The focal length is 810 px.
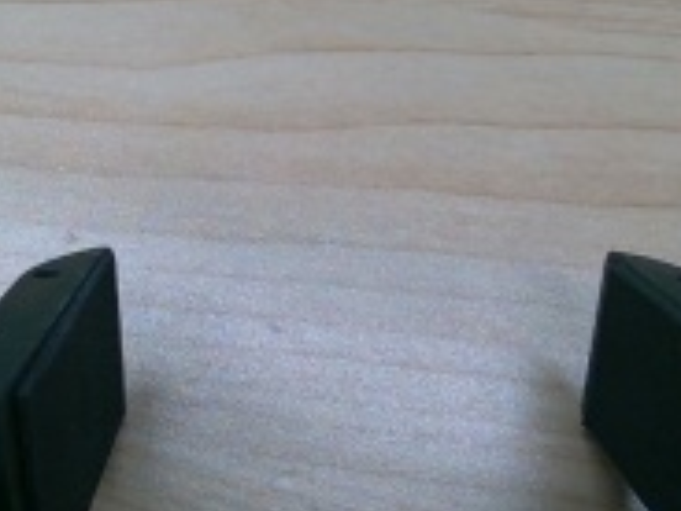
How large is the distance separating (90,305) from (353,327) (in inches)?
1.67

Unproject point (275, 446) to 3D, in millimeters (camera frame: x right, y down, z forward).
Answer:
(-8, 25, 103)

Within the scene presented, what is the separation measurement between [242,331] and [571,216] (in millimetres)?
53

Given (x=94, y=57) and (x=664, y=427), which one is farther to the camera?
(x=94, y=57)

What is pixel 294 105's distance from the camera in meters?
0.133

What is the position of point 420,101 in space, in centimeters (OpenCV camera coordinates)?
(1.3, -2.5, 13.5)

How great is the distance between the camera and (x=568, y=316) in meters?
0.116

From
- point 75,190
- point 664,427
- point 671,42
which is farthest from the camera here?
point 671,42

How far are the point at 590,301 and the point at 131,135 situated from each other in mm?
75

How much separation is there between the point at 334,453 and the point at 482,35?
80 millimetres

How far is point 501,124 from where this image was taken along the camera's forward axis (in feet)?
0.438

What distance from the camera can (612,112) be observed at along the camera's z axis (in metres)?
0.136

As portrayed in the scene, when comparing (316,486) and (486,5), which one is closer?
(316,486)

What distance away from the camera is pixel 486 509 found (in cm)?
10.1

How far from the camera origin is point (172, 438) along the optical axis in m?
0.103

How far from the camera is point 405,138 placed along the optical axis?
131mm

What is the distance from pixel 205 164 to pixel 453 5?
0.182 feet

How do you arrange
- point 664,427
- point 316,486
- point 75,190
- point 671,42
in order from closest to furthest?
point 664,427 → point 316,486 → point 75,190 → point 671,42

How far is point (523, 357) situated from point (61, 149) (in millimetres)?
77

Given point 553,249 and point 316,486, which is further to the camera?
point 553,249

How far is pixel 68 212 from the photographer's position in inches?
4.71

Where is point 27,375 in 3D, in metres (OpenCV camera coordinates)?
(-0.026, 0.010, 0.065)

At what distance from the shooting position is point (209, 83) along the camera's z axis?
134mm
